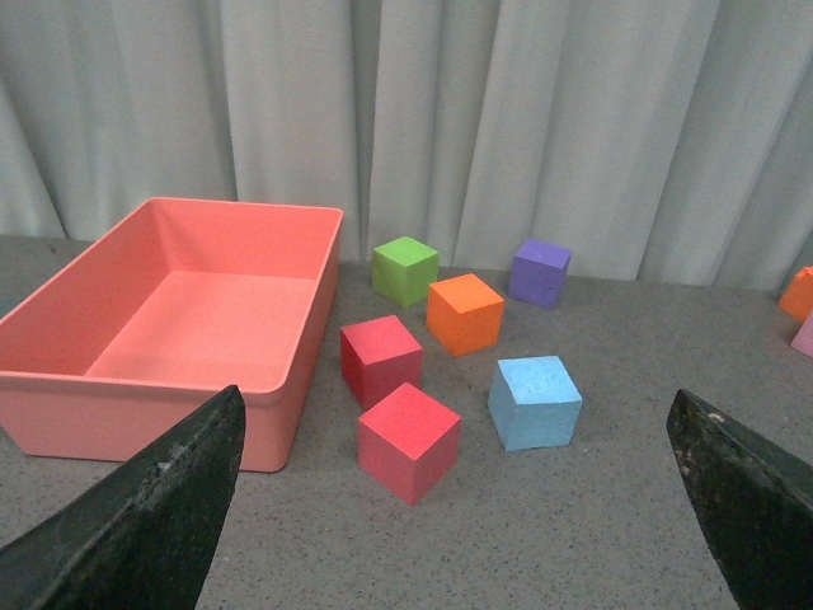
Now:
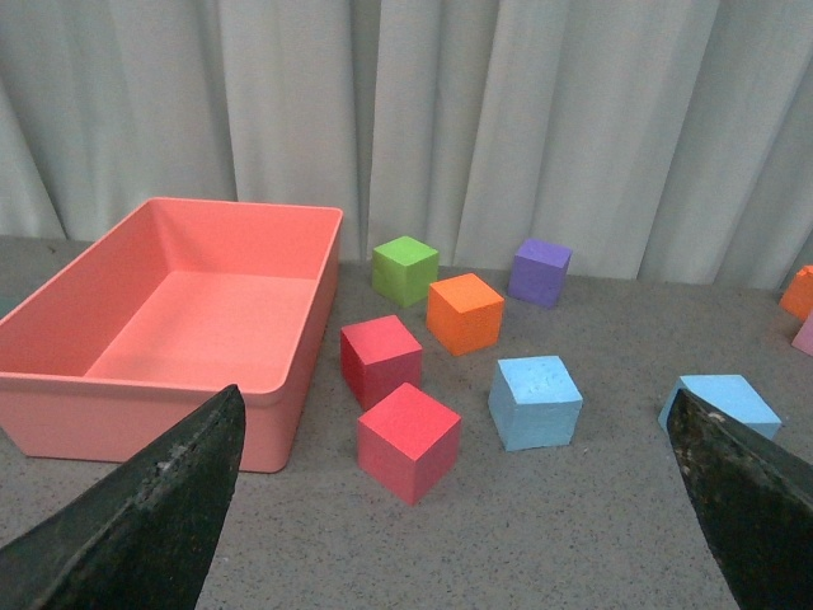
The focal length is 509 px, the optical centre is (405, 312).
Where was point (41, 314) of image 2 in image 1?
[41, 313]
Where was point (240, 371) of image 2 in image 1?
[240, 371]
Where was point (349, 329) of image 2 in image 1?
[349, 330]
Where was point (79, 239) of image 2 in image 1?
[79, 238]
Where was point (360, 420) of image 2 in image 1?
[360, 419]
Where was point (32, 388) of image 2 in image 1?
[32, 387]
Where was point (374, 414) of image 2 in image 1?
[373, 414]
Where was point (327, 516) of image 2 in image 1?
[326, 516]
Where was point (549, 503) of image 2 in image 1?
[548, 503]
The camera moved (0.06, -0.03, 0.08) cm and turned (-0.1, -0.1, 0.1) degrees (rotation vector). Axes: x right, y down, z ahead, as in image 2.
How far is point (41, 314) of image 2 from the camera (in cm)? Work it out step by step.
Match in image 1: (41, 313)
Lens distortion: small
With the camera's turn undone = (41, 313) rotated by (0.1, 0.1, -0.1) degrees = (42, 313)
Parallax in x = 42 - 41 = 1 px, too small to triangulate
Estimated depth ≈ 43.7 cm
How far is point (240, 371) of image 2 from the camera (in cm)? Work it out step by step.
Match in image 1: (240, 371)
Lens distortion: small
With the camera's turn undone = (240, 371) rotated by (0.1, 0.1, -0.1) degrees = (241, 370)
Parallax in x = 241 - 240 = 1 px, too small to triangulate
Estimated depth ≈ 51.8 cm
